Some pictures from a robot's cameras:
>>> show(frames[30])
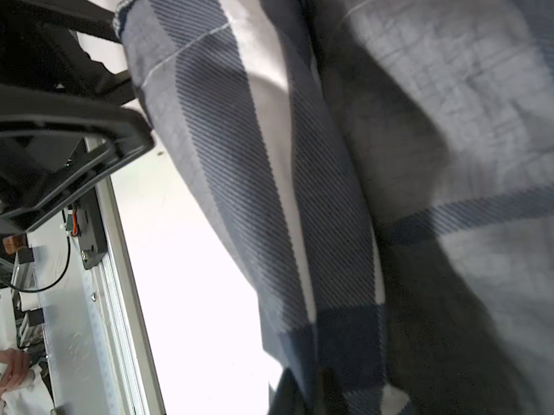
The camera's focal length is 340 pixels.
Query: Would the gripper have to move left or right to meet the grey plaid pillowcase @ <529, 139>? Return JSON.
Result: {"estimate": "right"}
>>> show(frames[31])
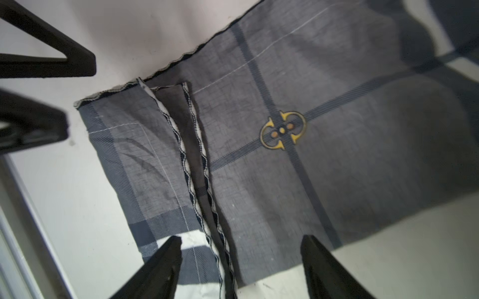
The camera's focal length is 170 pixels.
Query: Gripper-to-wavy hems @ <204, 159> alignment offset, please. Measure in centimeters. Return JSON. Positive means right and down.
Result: {"right_cm": -3.3, "down_cm": -0.9}
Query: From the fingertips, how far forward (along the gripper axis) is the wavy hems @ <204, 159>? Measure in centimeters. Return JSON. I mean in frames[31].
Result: {"estimate_cm": 7.3}
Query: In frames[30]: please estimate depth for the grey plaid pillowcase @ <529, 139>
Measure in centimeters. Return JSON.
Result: {"estimate_cm": 8.1}
